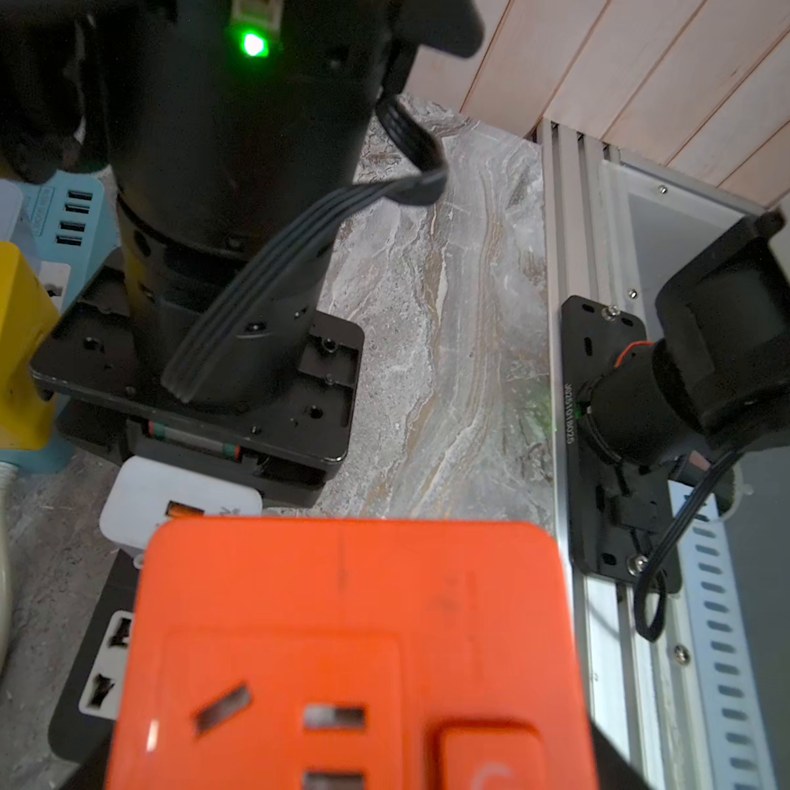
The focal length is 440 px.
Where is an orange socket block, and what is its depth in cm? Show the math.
Pixel: (346, 654)
Endpoints: (129, 654), (575, 654)
Span in the image = 575 - 129 = 446 px
Actual span: about 5.9 cm
Depth = focal length * actual span / span in the image = 440 * 5.9 / 446 = 5.8 cm
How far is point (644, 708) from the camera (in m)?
0.24
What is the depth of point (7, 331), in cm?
15.6
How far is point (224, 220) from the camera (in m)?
0.09
